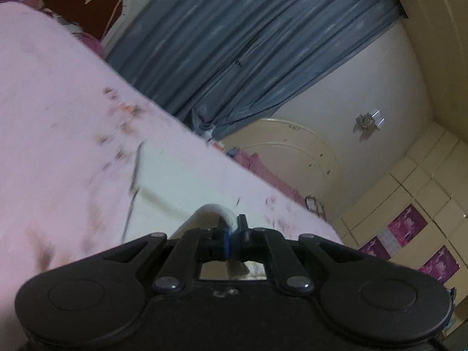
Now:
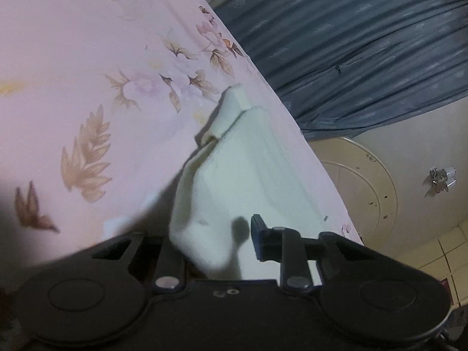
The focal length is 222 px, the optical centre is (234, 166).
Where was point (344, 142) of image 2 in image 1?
[264, 123]
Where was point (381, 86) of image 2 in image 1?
[284, 62]
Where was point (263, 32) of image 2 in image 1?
[165, 51]
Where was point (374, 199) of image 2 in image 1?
[311, 161]
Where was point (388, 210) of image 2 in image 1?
[329, 165]
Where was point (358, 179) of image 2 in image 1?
[290, 148]
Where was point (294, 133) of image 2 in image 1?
[197, 149]
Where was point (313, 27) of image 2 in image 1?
[207, 32]
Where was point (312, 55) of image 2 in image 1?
[213, 58]
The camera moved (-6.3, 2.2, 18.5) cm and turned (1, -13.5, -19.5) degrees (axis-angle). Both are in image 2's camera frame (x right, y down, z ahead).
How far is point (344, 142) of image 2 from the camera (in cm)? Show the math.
In image 1: (264, 123)
Lens distortion: too large to triangulate
Depth by eye ≈ 158.0 cm
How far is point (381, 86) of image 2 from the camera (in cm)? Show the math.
In image 1: (284, 62)
Lens distortion: too large to triangulate
Depth by eye ≈ 128.2 cm
